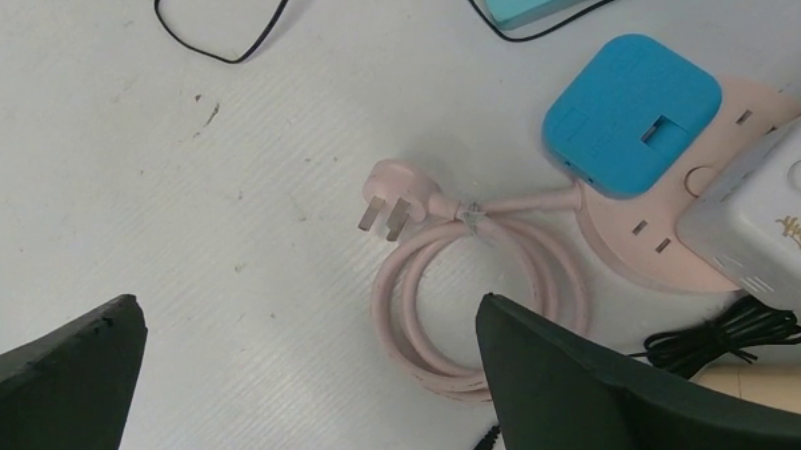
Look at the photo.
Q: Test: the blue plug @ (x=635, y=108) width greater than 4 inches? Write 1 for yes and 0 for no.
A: 0
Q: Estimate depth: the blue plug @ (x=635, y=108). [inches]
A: 10.0 inches
